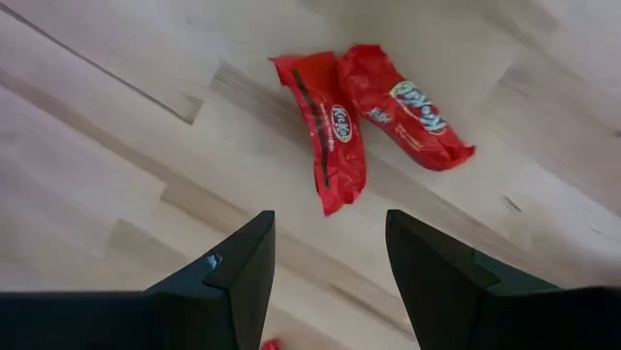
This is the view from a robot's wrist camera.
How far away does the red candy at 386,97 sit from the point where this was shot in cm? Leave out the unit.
14.9
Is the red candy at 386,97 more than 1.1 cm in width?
Yes
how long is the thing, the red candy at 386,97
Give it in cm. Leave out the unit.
7.5
